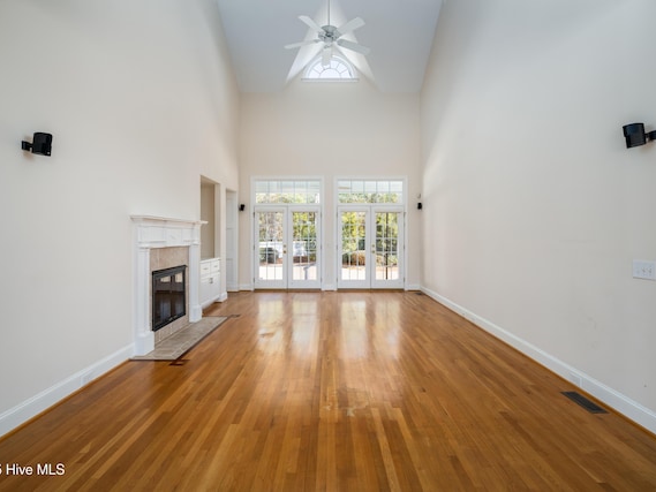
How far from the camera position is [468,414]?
2.33 metres

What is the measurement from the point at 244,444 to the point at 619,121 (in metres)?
3.23

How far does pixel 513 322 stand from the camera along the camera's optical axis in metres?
3.73

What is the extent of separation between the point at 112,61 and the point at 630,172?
4281 mm

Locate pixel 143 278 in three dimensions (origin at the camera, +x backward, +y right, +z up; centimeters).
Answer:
(-357, -191, -33)

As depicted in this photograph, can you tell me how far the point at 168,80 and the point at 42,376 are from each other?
11.6 ft

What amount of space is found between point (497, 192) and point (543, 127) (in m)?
1.01

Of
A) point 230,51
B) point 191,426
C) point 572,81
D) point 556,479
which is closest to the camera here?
point 556,479

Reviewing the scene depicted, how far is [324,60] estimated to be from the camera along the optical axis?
5750mm

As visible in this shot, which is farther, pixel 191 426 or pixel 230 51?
pixel 230 51

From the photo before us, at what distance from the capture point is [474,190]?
15.7 ft

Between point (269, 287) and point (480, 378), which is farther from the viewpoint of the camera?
point (269, 287)

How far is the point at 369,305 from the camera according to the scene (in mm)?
6089

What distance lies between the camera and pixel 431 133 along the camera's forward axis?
22.4 feet

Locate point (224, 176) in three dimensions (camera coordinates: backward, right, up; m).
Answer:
(-6.66, -2.01, 1.34)

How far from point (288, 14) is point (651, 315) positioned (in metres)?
6.90

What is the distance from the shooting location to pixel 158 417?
231 centimetres

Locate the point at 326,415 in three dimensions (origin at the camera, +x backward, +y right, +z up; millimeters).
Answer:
(-2324, -7, -1145)

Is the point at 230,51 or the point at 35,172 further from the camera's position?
the point at 230,51

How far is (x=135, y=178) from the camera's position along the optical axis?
356 cm

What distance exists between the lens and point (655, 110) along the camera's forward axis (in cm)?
211

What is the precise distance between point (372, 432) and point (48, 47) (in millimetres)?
3449

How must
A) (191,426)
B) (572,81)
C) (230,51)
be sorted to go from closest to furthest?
(191,426)
(572,81)
(230,51)
